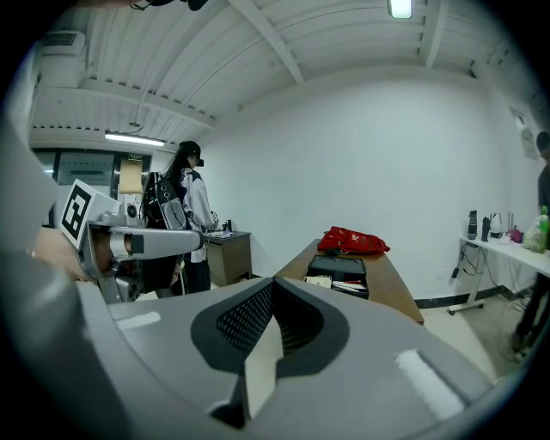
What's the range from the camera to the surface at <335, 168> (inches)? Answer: 45.1 in
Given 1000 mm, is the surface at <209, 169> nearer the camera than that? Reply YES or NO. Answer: NO
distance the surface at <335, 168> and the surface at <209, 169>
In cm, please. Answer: 220.0 cm
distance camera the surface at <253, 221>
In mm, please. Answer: 1734 mm
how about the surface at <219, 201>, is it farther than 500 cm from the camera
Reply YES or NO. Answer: NO
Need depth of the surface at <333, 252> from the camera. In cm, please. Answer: 79.8 cm
